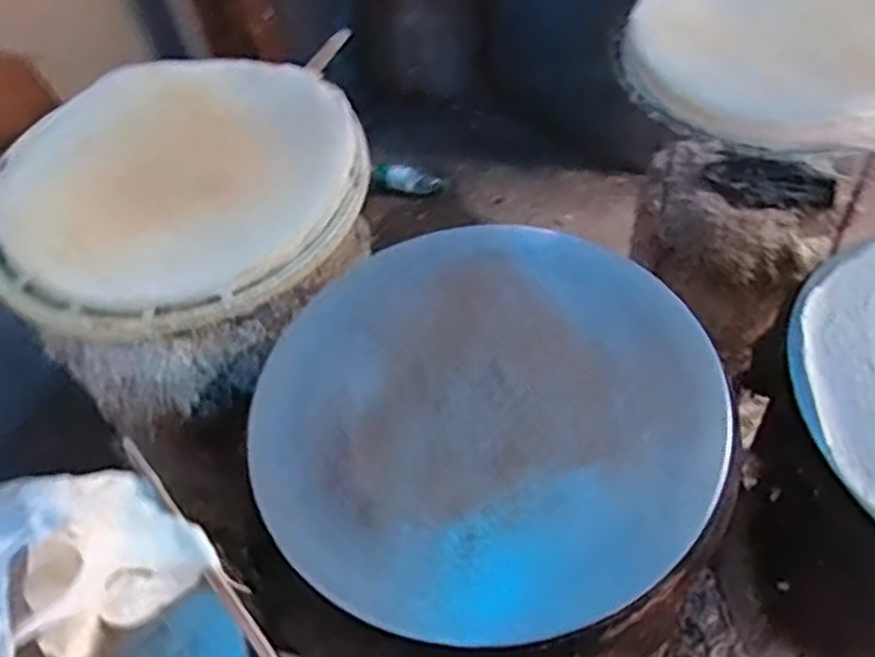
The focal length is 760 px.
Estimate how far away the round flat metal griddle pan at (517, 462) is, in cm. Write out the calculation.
Edges: (247, 437), (732, 437)
True size ≈ 38.6 cm
Size in the image = 732 - 247 = 485 px
Distance = focal length × true size / size in the image = 760 × 38.6 / 485 = 60.5 cm
